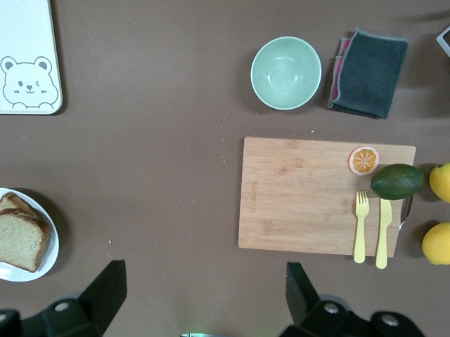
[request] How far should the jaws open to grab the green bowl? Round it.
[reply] around 12cm
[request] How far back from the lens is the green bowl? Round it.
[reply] around 50cm
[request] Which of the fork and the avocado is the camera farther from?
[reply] the fork
